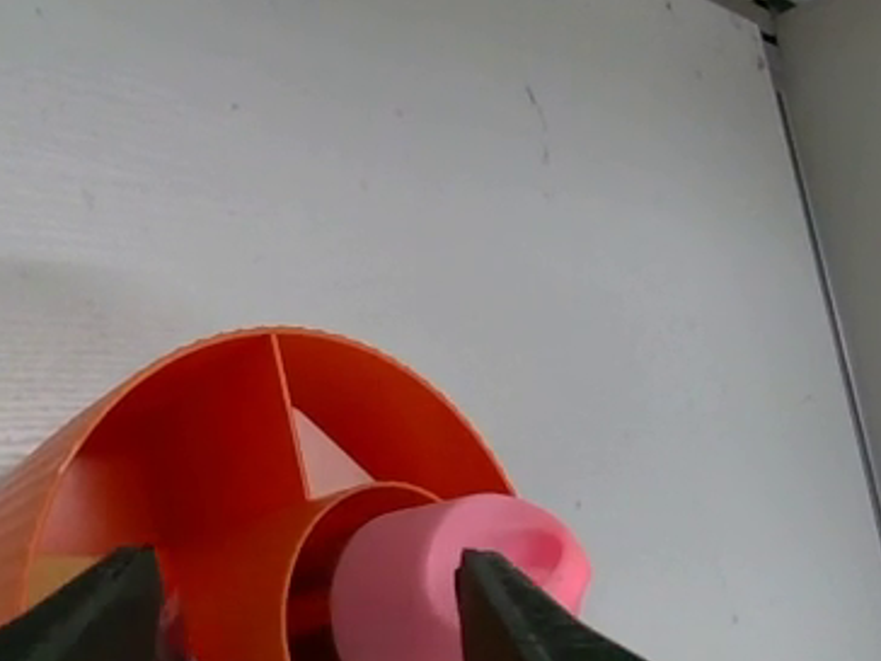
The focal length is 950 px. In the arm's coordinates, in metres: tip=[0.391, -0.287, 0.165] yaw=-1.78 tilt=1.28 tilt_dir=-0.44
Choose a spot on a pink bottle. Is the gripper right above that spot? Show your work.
Pink bottle: pixel (395, 577)
Spot straight below the gripper: (8, 658)
Error right in the picture ≈ 0.026 m
Error up in the picture ≈ 0.003 m
Picture right, in the arm's axes = (cos(yaw), sin(yaw)) = (cos(-1.78), sin(-1.78)) = (-0.208, -0.978)
Picture up, in the arm's axes = (-sin(yaw), cos(yaw)) = (0.978, -0.208)
Move = error right · picture right + error up · picture up = 0.026 · (-0.208, -0.978) + 0.003 · (0.978, -0.208) = (-0.002, -0.026) m
Target = tip + move = (0.391, -0.287) + (-0.002, -0.026) = (0.389, -0.313) m
Distance to move = √((-0.002)² + (-0.026)²) = 0.026 m
Lined up (within 0.02 m)? 0.026 ≥ 0.02, so no
